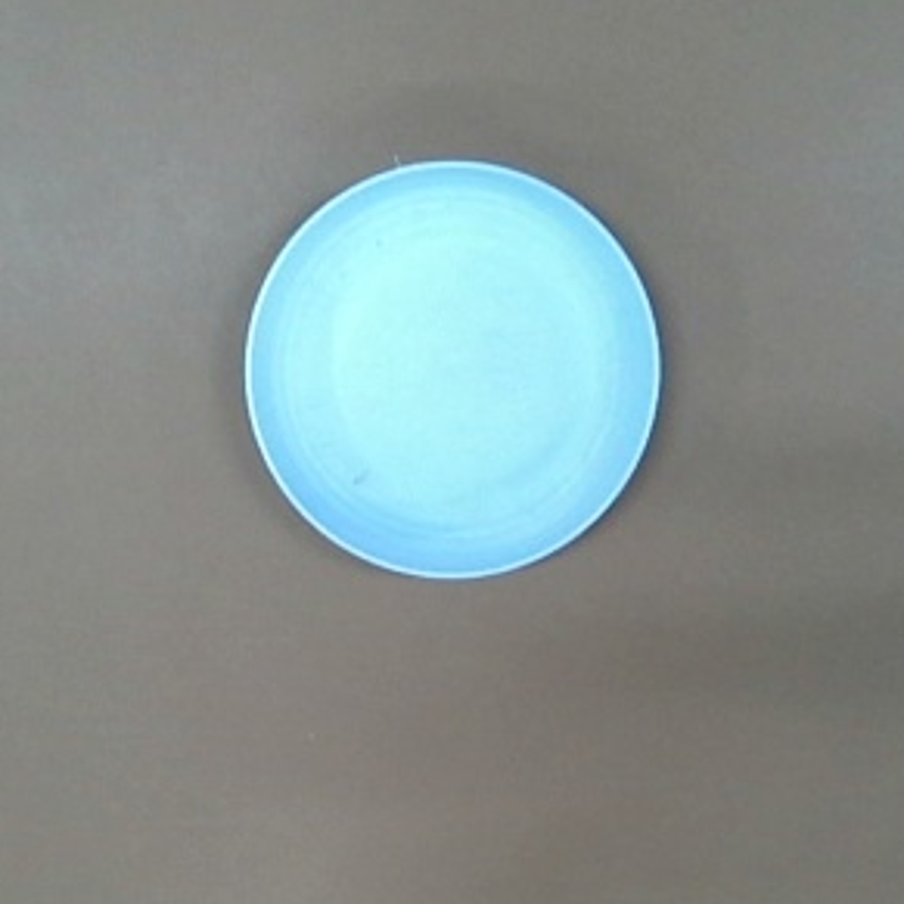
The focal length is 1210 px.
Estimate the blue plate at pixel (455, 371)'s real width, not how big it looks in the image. about 20.2 cm
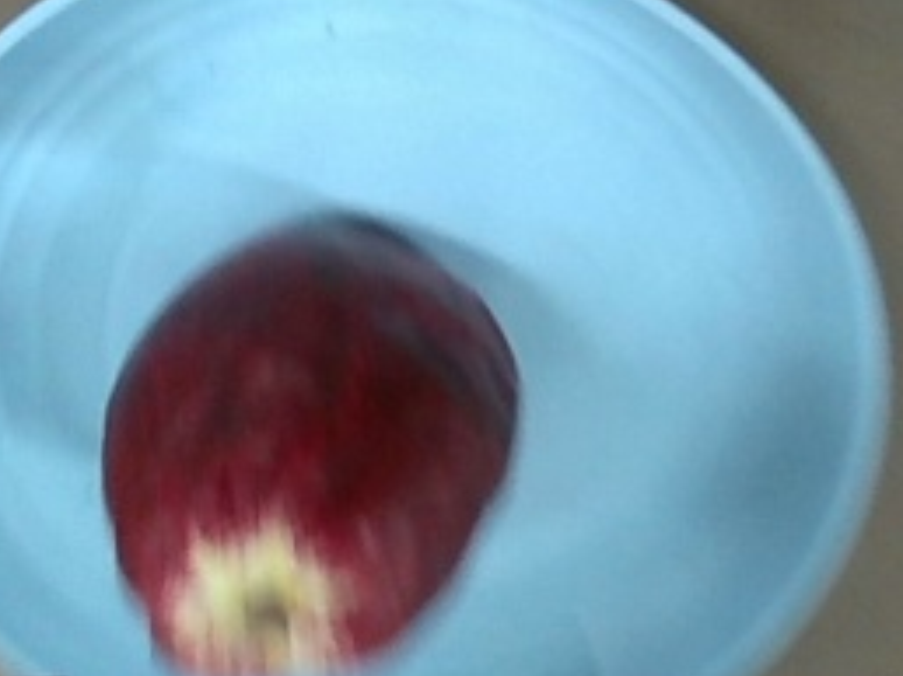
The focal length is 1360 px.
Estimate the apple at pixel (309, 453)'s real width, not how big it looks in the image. about 7.0 cm
